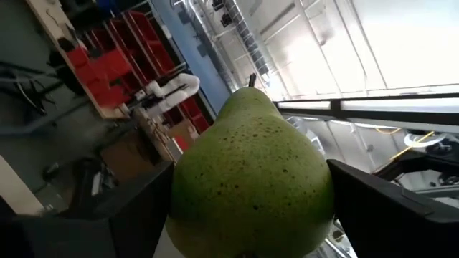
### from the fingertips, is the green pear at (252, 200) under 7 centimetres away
yes

